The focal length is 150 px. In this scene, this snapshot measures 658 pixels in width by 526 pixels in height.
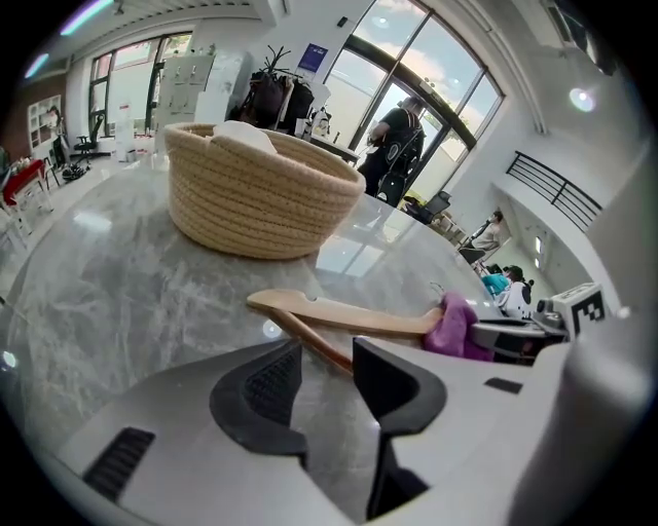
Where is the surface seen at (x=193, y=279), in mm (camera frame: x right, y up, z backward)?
(-108, -13, -101)

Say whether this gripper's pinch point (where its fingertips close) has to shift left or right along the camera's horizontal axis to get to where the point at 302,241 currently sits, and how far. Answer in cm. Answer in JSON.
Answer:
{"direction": "left", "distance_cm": 3.0}

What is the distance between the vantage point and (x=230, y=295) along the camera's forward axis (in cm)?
10.9

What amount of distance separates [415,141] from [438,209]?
88.85 inches

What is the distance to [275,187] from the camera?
8.7 cm

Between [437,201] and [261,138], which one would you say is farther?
[437,201]

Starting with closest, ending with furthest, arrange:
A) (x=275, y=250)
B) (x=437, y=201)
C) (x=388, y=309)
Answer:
1. (x=275, y=250)
2. (x=388, y=309)
3. (x=437, y=201)

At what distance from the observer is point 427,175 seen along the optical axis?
10.263ft

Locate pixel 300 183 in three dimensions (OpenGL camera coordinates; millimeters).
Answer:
(-17, 49, -89)

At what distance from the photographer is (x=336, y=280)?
167 mm

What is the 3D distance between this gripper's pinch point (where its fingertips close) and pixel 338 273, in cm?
7.8

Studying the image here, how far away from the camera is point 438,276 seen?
313 millimetres

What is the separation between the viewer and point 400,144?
3.474 feet

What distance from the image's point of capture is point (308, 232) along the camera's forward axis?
12.6 cm

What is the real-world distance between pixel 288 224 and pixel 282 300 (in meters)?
0.058

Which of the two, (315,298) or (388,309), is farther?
(388,309)

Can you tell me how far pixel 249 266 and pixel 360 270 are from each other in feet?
0.426

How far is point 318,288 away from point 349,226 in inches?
6.14

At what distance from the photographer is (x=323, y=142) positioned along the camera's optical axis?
1.741m

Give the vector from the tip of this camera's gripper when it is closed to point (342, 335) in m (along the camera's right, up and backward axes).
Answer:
(0.004, -0.008, -0.016)

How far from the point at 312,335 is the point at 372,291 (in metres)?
0.098

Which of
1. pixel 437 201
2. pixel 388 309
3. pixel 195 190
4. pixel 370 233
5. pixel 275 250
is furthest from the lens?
pixel 437 201

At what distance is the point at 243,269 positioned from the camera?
12.8 cm

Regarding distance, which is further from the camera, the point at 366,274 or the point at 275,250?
the point at 366,274

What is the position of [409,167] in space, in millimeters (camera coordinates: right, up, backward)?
(745, 879, -1203)

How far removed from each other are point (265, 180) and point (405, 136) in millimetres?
1547

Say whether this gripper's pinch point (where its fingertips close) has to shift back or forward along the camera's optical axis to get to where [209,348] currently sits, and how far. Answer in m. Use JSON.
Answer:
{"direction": "back", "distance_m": 0.031}
